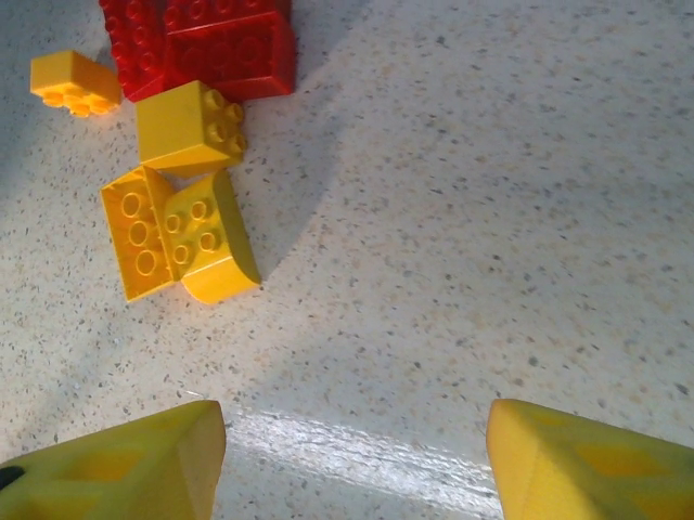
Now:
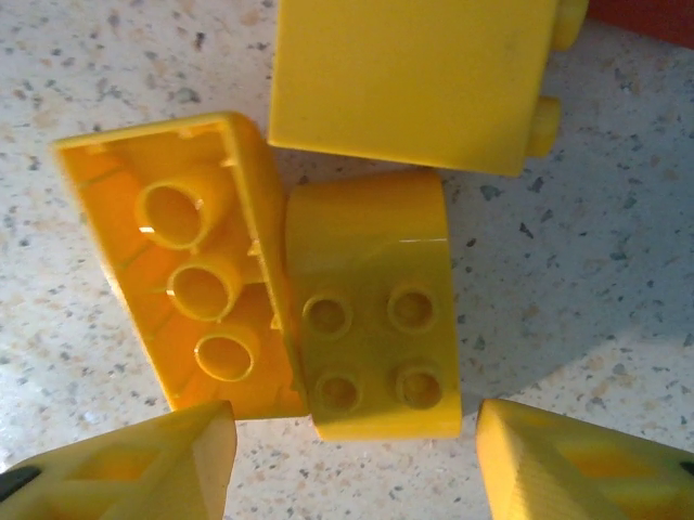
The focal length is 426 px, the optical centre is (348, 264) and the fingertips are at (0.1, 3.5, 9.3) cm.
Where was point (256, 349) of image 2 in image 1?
[156, 255]
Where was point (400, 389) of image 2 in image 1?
[198, 242]
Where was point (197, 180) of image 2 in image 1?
[138, 190]
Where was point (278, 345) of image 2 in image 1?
[163, 249]
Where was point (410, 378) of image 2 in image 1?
[203, 237]
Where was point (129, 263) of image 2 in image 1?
[117, 228]
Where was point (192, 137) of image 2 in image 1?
[135, 175]
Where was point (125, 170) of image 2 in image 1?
[118, 192]
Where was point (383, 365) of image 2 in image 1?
[194, 237]
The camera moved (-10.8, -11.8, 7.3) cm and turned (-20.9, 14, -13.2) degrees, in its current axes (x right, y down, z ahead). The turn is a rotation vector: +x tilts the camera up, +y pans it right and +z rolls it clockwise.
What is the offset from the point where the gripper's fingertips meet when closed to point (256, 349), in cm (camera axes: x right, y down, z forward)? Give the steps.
Match in image 1: (156, 255)
Lens distortion: small
Corrected for the turn = (156, 255) rotated by (20.9, -14, 13.2) degrees = (11, 2)
Disparity in y = 2 - 349 = -347 px
Pixels from centre = 2 - 264 = -262 px
Depth = (focal length * move down - pixels from centre * move ahead) / disparity = (426 * (-11.8) - (-262) * 7.3) / (-347) = (-5026.8 - (-1912.6)) / (-347) = -3114.2 / (-347) = 9.0 cm
Right of the camera = (x - centre x) * depth / focal length = (256 - 348) * 9.0 / 426 = -1.9 cm
Down from the camera = (y - centre y) * depth / focal length = (349 - 264) * 9.0 / 426 = 1.8 cm
From the fingertips = (right, down, depth) - fingertips = (-1.9, 1.8, 9.0) - (0.1, 3.5, 9.3) = (-2.0, -1.7, -0.3) cm
If I closed now, would that point be between the fingertips? maybe
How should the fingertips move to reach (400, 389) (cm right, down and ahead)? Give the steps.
Match in image 1: (198, 242)
Lens distortion: small
Corrected for the turn = (198, 242) rotated by (20.9, -14, 13.2) degrees = (72, 2)
Disparity in y = 2 - 389 = -387 px
Pixels from centre = 2 - 264 = -262 px
Depth = (focal length * move down - pixels from centre * move ahead) / disparity = (426 * (-11.8) - (-262) * 7.3) / (-387) = (-5026.8 - (-1912.6)) / (-387) = -3114.2 / (-387) = 8.0 cm
Right of the camera = (x - centre x) * depth / focal length = (400 - 348) * 8.0 / 426 = 1.0 cm
Down from the camera = (y - centre y) * depth / focal length = (389 - 264) * 8.0 / 426 = 2.3 cm
From the fingertips = (right, down, depth) - fingertips = (1.0, 2.3, 8.0) - (0.1, 3.5, 9.3) = (0.9, -1.2, -1.3) cm
If I closed now, would that point be between the fingertips? maybe
